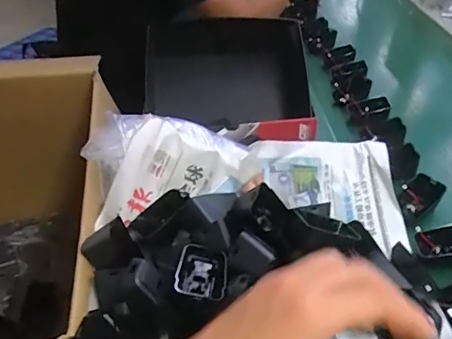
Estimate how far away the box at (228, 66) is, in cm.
75.1
